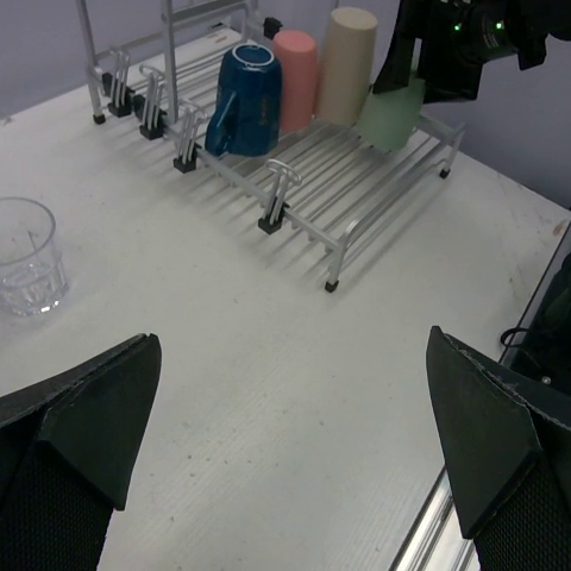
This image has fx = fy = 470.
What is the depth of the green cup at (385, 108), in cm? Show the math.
Actual size ~ 7.1 cm
Edge pixels: (365, 101), (417, 120)
Size in pixels = sqrt((417 - 365)**2 + (120 - 101)**2) = 55 px
Distance from the camera = focal length * actual size / size in pixels = 470 * 7.1 / 55 = 60.7 cm
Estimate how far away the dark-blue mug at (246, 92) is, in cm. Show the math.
Actual size ~ 12.3 cm
Edge pixels: (240, 154), (252, 44)
Size in pixels = sqrt((252 - 240)**2 + (154 - 44)**2) = 111 px
Distance from the camera = focal length * actual size / size in pixels = 470 * 12.3 / 111 = 52.1 cm
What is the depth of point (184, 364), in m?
0.454
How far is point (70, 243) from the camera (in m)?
0.516
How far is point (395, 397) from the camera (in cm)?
47.0
